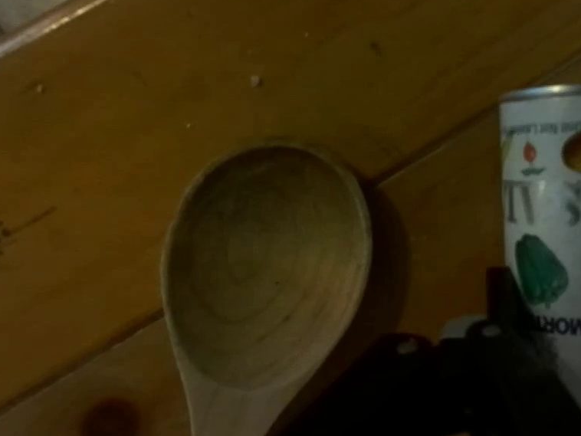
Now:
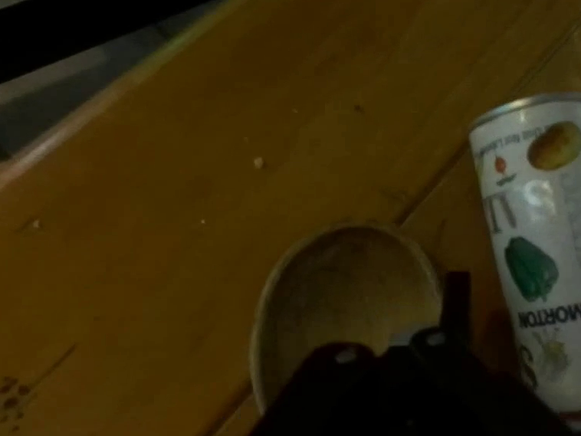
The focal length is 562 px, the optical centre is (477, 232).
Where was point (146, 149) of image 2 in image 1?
[151, 40]
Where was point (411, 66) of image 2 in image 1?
[448, 11]
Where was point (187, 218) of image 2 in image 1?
[175, 118]
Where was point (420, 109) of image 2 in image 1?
[443, 62]
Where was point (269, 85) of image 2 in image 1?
[287, 0]
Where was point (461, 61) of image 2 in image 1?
[508, 18]
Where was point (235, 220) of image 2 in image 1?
[220, 132]
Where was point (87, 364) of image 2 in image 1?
[61, 227]
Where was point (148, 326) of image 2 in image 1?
[119, 208]
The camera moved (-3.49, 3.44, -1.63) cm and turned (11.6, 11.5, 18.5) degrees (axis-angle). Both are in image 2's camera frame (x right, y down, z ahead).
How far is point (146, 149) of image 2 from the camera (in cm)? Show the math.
In image 1: (151, 40)
Lens distortion: small
Corrected for the turn = (151, 40) rotated by (-11.6, -11.5, -18.5) degrees = (-41, 283)
Shift in x = -41 − 146 = -187 px
Pixels from centre = -41 − 477 = -518 px
Depth = (focal length × move right − pixels from centre × move ahead) / shift = (562 × (-3.49) − (-518) × (-1.63)) / (-187) = (-1961.38 − 844.34) / (-187) = -2805.72 / (-187) = 15.0 cm
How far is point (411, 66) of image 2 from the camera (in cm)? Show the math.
In image 1: (448, 11)
Lens distortion: small
Corrected for the turn = (448, 11) rotated by (-11.6, -11.5, -18.5) degrees = (288, 164)
Shift in x = 288 − 411 = -123 px
Pixels from centre = 288 − 477 = -189 px
Depth = (focal length × move right − pixels from centre × move ahead) / shift = (562 × (-3.49) − (-189) × (-1.63)) / (-123) = (-1961.38 − 308.07) / (-123) = -2269.45 / (-123) = 18.5 cm
